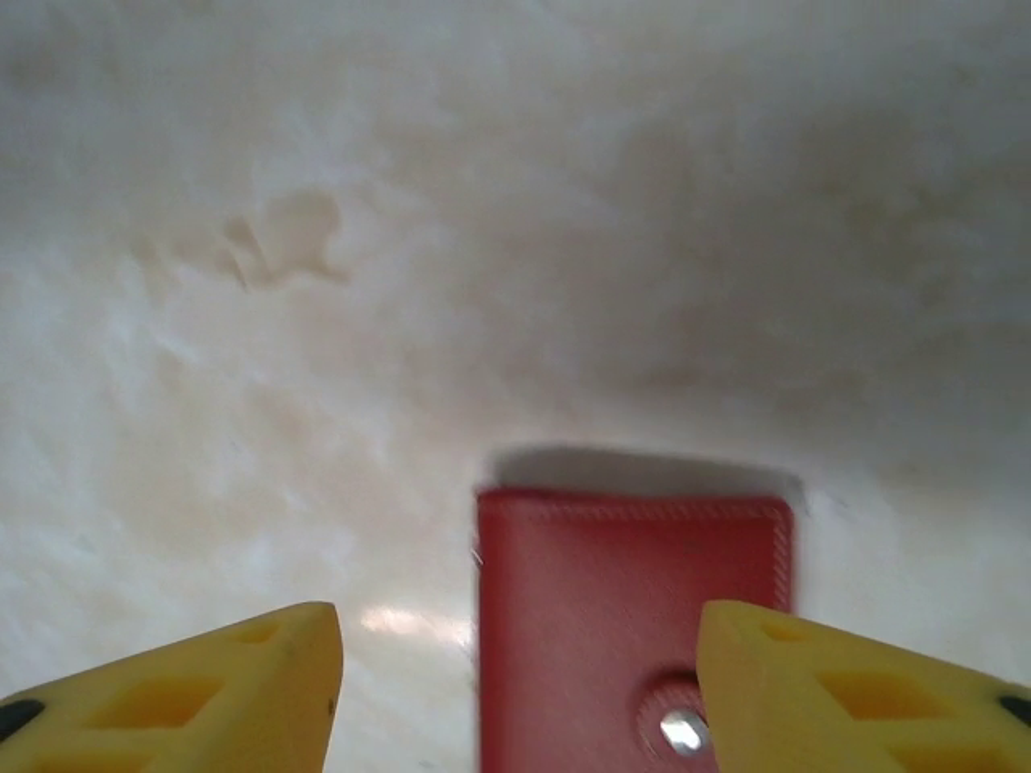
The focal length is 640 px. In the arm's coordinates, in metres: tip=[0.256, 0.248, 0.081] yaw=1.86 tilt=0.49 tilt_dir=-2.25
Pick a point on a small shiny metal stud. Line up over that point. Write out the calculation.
Small shiny metal stud: pixel (685, 728)
Spot straight below the gripper: (592, 529)
Error right in the picture ≈ 0.022 m
Error up in the picture ≈ -0.044 m
Picture right, in the arm's axes = (cos(yaw), sin(yaw)) = (cos(1.86), sin(1.86)) = (-0.285, 0.958)
Picture up, in the arm's axes = (-sin(yaw), cos(yaw)) = (-0.958, -0.285)
Move = error right × picture right + error up × picture up = 0.022 × (-0.285, 0.958) + (-0.044) × (-0.958, -0.285) = (0.036, 0.034) m
Goal = tip + move = (0.256, 0.248) + (0.036, 0.034) = (0.292, 0.282) m
Distance to move = √(0.036² + 0.034²) = 0.050 m
Lined up to begin with (within 0.02 m)? 0.050 ≥ 0.02, so no
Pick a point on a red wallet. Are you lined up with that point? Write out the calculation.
Red wallet: pixel (596, 583)
Spot straight below the gripper: (592, 529)
Error right in the picture ≈ 0.001 m
Error up in the picture ≈ -0.013 m
Picture right, in the arm's axes = (cos(yaw), sin(yaw)) = (cos(1.86), sin(1.86)) = (-0.285, 0.958)
Picture up, in the arm's axes = (-sin(yaw), cos(yaw)) = (-0.958, -0.285)
Move = error right × picture right + error up × picture up = 0.001 × (-0.285, 0.958) + (-0.013) × (-0.958, -0.285) = (0.012, 0.005) m
Goal = tip + move = (0.256, 0.248) + (0.012, 0.005) = (0.268, 0.253) m
Distance to move = √(0.012² + 0.005²) = 0.013 m
Lined up (within 0.02 m)? 0.013 < 0.02, so yes
